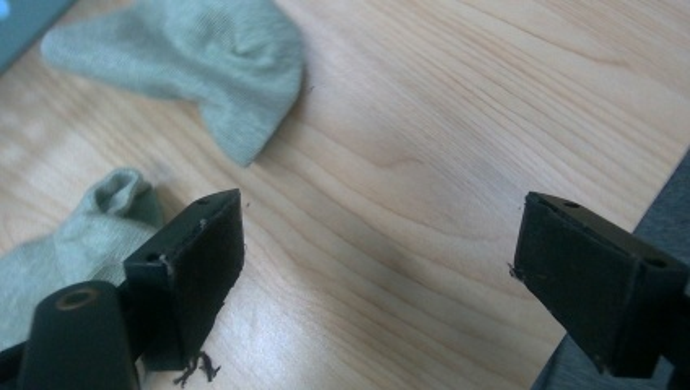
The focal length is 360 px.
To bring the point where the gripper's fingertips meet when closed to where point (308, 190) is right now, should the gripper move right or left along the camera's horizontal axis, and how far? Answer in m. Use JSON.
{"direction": "left", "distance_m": 0.024}

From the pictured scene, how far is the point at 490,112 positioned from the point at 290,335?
0.428 feet

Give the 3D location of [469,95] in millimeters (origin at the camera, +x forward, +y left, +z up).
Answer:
(161, -57, 46)

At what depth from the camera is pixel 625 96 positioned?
163mm

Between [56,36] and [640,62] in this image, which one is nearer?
[56,36]

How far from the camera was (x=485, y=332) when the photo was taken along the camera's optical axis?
145 mm

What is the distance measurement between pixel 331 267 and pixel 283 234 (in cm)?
2.4

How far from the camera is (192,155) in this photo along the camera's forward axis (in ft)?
0.51

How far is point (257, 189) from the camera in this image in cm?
15.3

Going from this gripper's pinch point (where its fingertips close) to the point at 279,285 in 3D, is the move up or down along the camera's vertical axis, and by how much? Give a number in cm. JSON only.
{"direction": "down", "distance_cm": 3.1}

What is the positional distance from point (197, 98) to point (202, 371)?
0.11 metres

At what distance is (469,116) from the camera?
0.524 feet

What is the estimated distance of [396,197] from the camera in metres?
0.15

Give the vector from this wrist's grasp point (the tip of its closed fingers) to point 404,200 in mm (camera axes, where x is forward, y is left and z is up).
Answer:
(41, -17, 4)

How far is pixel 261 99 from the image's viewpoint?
0.13m

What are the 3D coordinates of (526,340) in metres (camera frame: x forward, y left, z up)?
(0.145, -0.075, -0.060)

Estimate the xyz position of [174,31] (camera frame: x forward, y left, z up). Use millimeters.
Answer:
(143, 69, 66)

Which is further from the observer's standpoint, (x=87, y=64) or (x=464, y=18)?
(x=464, y=18)

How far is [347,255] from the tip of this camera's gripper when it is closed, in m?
0.04

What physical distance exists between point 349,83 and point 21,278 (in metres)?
0.15

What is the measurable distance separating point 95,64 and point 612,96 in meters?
0.21

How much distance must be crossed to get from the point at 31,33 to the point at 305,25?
124mm

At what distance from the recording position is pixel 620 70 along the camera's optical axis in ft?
0.54

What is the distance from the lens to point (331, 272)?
148 mm

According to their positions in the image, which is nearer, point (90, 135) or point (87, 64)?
point (87, 64)
